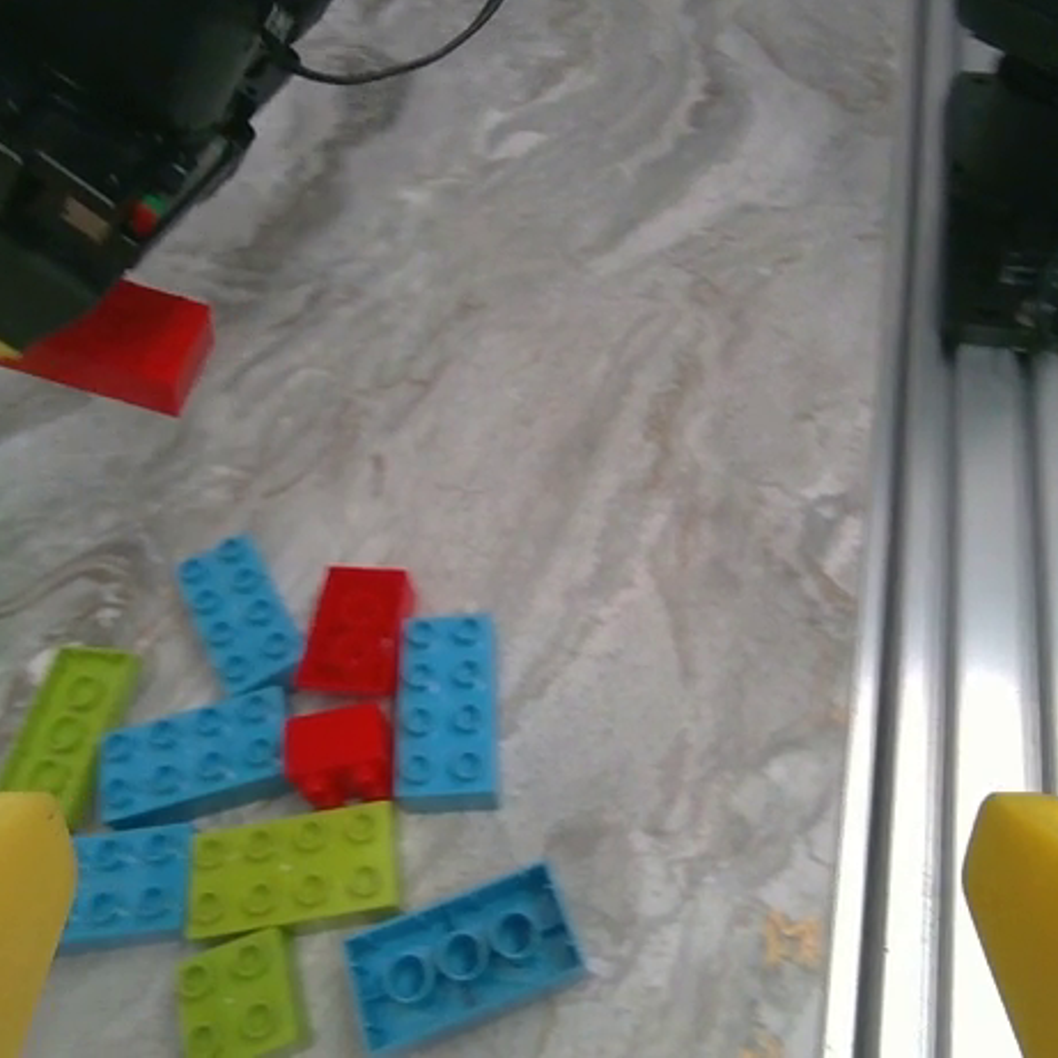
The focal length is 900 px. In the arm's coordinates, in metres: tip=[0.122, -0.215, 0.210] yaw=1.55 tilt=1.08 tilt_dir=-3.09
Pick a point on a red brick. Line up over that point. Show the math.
Red brick: pixel (99, 347)
Going straight down, the gripper lands at: (612, 1046)
Gap right in the image ~ -0.131 m
Gap up in the image ~ 0.166 m
Image right, in the arm's axes = (cos(yaw), sin(yaw)) = (cos(1.55), sin(1.55)) = (0.021, 1.000)
Image up, in the arm's axes = (-sin(yaw), cos(yaw)) = (-1.000, 0.021)
Move = gap right * image right + gap up * image up = -0.131 * (0.021, 1.000) + 0.166 * (-1.000, 0.021) = (-0.169, -0.128) m
New position = tip + move = (0.122, -0.215) + (-0.169, -0.128) = (-0.047, -0.343) m
Length of the move = sqrt((-0.169)**2 + (-0.128)**2) = 0.212 m
Lined up before moving (within 0.02 m)? 0.212 >= 0.02, so no
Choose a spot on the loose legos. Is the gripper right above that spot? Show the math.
Loose legos: pixel (310, 760)
Going straight down, the gripper lands at: (612, 1046)
Gap right in the image ~ -0.088 m
Gap up in the image ~ 0.075 m
Image right, in the arm's axes = (cos(yaw), sin(yaw)) = (cos(1.55), sin(1.55)) = (0.021, 1.000)
Image up, in the arm's axes = (-sin(yaw), cos(yaw)) = (-1.000, 0.021)
Move = gap right * image right + gap up * image up = -0.088 * (0.021, 1.000) + 0.075 * (-1.000, 0.021) = (-0.077, -0.086) m
New position = tip + move = (0.122, -0.215) + (-0.077, -0.086) = (0.045, -0.301) m
Length of the move = sqrt((-0.077)**2 + (-0.086)**2) = 0.115 m
Lined up (within 0.02 m)? 0.115 >= 0.02, so no
